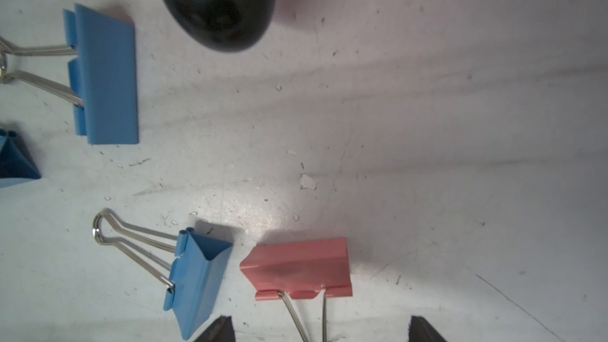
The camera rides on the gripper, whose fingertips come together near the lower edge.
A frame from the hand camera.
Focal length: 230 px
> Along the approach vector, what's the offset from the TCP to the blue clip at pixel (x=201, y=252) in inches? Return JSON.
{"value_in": 1.0}
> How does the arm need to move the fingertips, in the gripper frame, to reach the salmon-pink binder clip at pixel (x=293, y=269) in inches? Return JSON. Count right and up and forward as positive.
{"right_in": -0.6, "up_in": 0.4, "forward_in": 0.8}
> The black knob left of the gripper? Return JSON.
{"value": true}
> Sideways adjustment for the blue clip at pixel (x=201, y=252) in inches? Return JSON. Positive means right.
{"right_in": -2.3}
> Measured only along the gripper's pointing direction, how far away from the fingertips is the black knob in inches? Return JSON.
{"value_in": 0.6}
